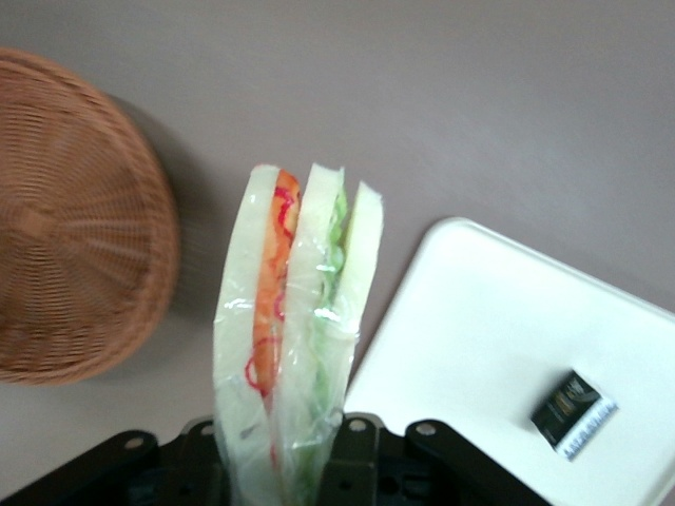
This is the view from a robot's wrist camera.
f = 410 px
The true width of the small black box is 0.067 m.
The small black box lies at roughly 0.394 m from the camera.
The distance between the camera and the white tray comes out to 0.424 m.
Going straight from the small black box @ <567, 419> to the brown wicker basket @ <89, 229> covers 0.496 m.
